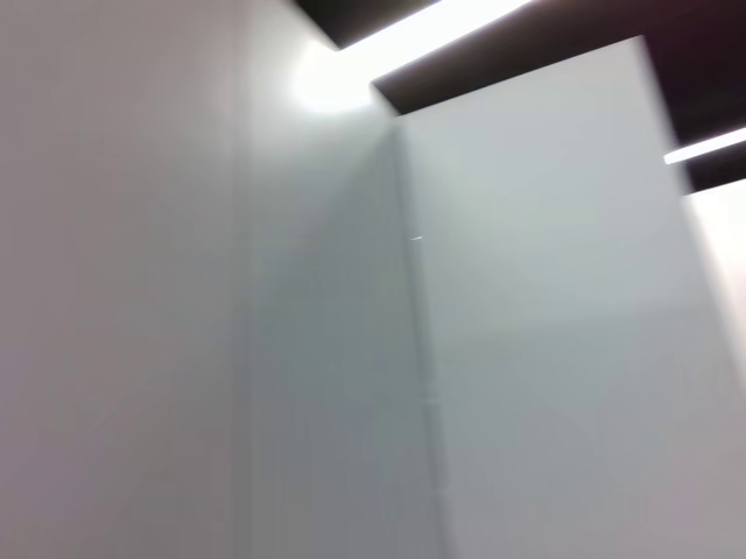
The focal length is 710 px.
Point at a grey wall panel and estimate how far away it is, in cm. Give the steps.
Pixel: (525, 351)
Edges: (423, 331), (712, 295)
Apparent size = sqrt((712 - 423)^2 + (331 - 295)^2) = 291 px
Physical size: about 39.2 cm
Depth = focal length * physical size / apparent size = 710 * 39.2 / 291 = 95.6 cm
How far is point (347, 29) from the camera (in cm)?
259.4
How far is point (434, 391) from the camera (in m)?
1.022
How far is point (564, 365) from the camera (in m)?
0.938
